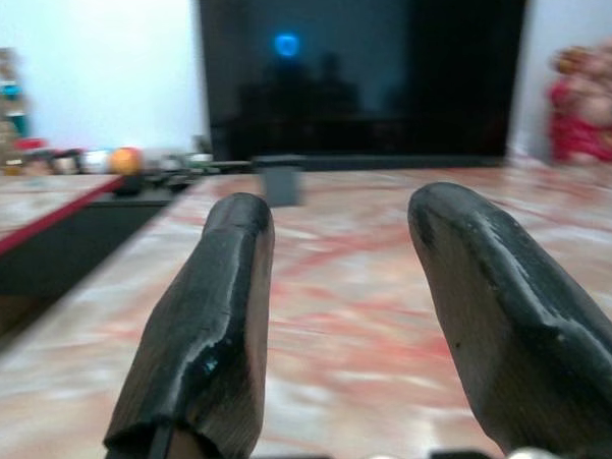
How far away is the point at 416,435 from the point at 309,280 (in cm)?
20.4

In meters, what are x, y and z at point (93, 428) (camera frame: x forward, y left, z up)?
(0.250, 0.130, -0.122)

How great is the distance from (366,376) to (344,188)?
0.515 meters

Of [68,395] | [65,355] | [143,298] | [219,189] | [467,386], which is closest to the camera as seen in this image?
[467,386]

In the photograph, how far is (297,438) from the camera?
0.240 meters

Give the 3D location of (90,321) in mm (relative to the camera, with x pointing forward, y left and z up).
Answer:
(364, 193, -82)

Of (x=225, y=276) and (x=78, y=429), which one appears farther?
(x=78, y=429)

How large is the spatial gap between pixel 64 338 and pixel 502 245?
371 mm

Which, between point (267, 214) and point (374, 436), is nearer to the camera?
point (267, 214)

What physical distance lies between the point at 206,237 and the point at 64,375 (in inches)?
11.55

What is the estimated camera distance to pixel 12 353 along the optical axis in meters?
0.325

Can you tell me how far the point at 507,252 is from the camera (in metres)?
0.067

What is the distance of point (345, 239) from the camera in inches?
20.39

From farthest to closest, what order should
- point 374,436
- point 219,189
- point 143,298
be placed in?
point 219,189 → point 143,298 → point 374,436

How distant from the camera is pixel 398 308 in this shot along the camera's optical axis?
366 mm

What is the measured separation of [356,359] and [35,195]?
0.780 m

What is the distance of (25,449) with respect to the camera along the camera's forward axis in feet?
0.782

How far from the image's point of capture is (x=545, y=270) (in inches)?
2.52

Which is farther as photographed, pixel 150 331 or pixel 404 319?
pixel 404 319

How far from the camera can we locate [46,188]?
0.850m

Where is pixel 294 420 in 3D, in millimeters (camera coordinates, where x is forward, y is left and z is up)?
(252, 7, -117)

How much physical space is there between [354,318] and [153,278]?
0.222 metres

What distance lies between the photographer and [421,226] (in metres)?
0.096
